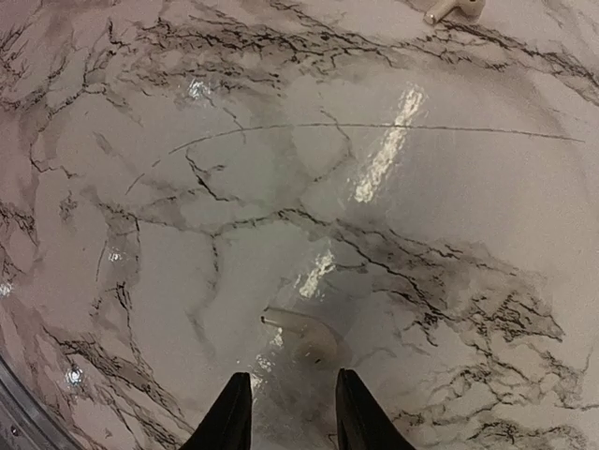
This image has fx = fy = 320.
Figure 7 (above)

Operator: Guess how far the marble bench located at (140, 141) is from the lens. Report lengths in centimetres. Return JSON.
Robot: {"estimate_cm": 13.8}
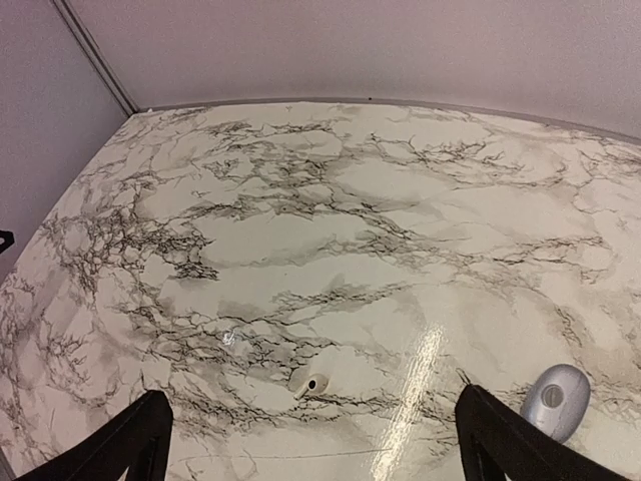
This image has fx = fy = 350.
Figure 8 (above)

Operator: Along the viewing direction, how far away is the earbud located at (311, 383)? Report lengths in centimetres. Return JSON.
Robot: {"estimate_cm": 26.9}
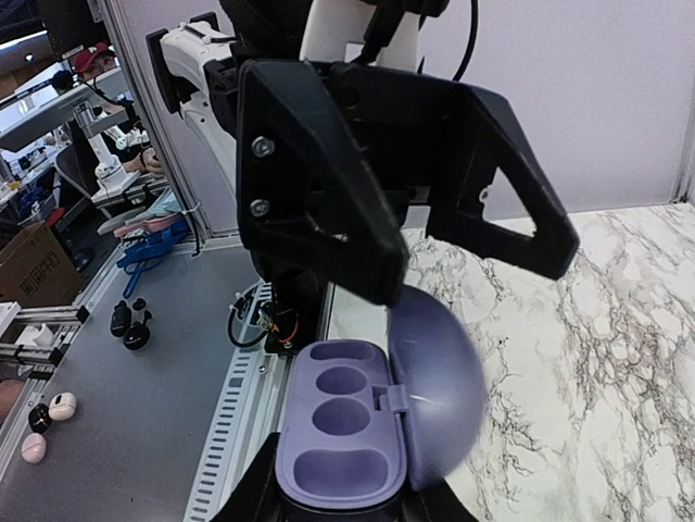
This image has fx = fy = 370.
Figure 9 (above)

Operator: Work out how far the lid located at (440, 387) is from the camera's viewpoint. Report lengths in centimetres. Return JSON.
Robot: {"estimate_cm": 7.1}
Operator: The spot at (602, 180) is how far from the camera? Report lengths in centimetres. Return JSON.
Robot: {"estimate_cm": 58.6}
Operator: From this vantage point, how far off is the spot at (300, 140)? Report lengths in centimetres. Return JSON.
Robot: {"estimate_cm": 9.2}
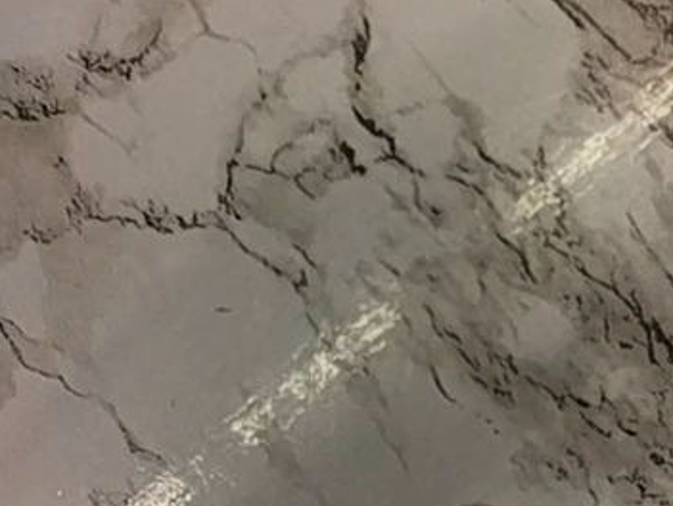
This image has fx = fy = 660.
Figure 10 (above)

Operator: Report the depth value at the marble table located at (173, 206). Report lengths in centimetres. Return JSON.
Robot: {"estimate_cm": 12.5}
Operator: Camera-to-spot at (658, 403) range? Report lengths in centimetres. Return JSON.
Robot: {"estimate_cm": 11.0}
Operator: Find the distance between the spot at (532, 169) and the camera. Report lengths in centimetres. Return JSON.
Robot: {"estimate_cm": 11.3}
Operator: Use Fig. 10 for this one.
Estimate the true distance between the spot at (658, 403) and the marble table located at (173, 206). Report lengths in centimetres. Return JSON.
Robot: {"estimate_cm": 9.9}
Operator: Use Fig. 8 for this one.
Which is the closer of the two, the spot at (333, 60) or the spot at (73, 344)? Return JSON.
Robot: {"estimate": "spot at (73, 344)"}
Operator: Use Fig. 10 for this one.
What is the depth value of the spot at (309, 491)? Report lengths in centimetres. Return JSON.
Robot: {"estimate_cm": 12.3}
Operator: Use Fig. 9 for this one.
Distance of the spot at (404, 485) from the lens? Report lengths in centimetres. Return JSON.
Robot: {"estimate_cm": 6.5}
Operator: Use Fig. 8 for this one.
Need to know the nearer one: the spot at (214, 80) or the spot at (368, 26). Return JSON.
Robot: {"estimate": "spot at (368, 26)"}
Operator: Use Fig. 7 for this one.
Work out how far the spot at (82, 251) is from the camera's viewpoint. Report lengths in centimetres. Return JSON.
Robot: {"estimate_cm": 14.5}
